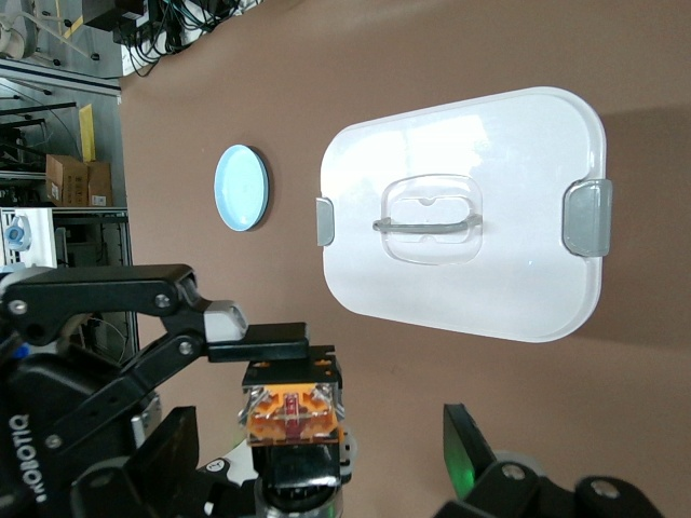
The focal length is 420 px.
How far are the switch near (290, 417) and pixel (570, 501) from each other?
8.6 centimetres
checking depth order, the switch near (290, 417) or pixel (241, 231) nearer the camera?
the switch near (290, 417)
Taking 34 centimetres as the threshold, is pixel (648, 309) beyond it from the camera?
yep
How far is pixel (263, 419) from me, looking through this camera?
14.4 centimetres
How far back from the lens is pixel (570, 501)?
9.9 centimetres
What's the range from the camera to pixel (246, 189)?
89.3 centimetres
